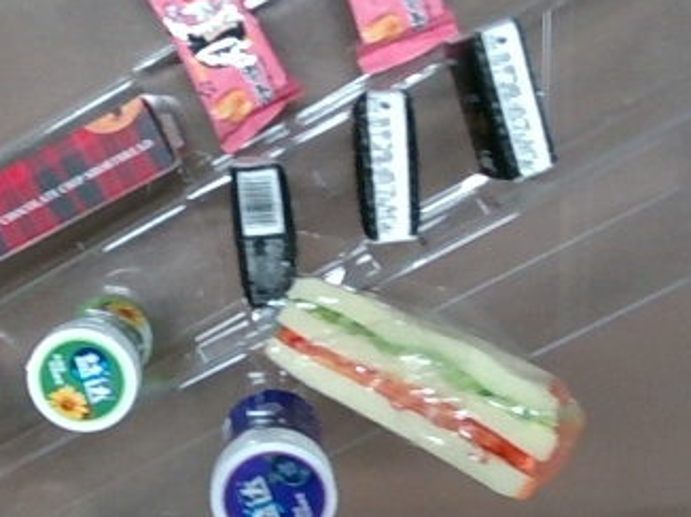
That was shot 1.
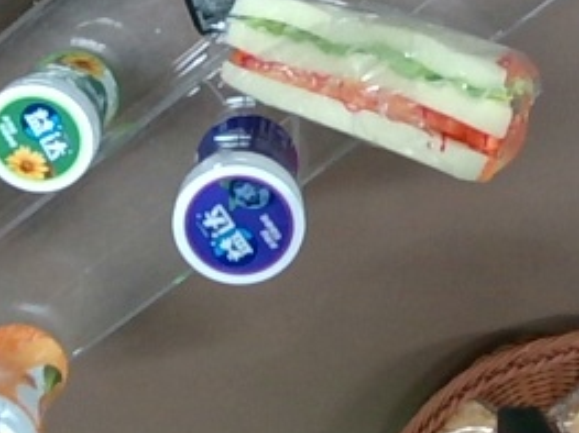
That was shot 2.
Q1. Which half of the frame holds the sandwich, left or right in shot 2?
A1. Right.

